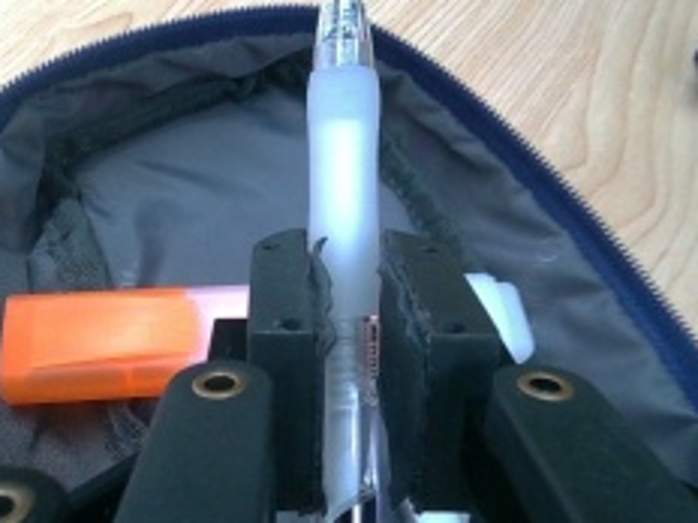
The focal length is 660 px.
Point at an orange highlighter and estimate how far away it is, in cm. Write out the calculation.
Location: (103, 347)
Edge pixels: (120, 289), (126, 397)
Apparent size = sqrt((126 - 120)^2 + (397 - 289)^2) = 108 px
Real size: about 2.4 cm
Distance = focal length * real size / apparent size = 660 * 2.4 / 108 = 14.7 cm
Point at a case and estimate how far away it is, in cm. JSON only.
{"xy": [597, 284], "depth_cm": 16.6}
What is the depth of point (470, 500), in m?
0.08
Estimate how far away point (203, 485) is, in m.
0.06
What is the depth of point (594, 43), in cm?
24.3
